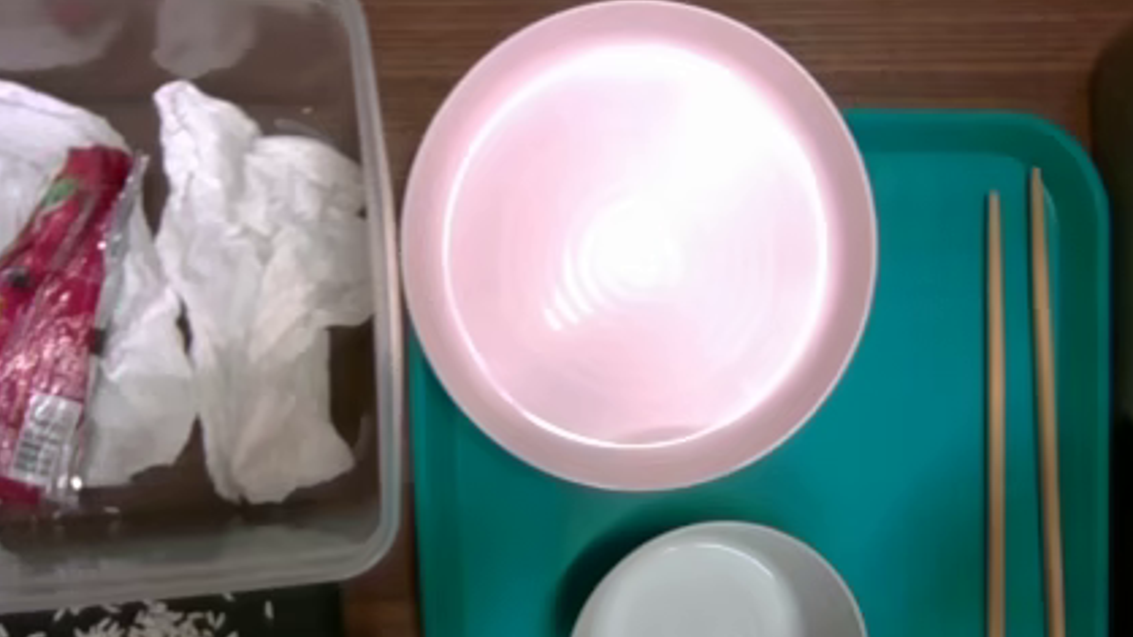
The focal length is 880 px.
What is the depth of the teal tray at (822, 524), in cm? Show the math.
True size: about 30.7 cm
Opposite edges: (418, 524), (1104, 524)
Size in the image = 1104 - 418 = 686 px
Depth = focal length * true size / size in the image = 880 * 30.7 / 686 = 39.4 cm
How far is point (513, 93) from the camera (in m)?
0.336
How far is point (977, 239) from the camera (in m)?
0.393
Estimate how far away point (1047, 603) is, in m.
0.409
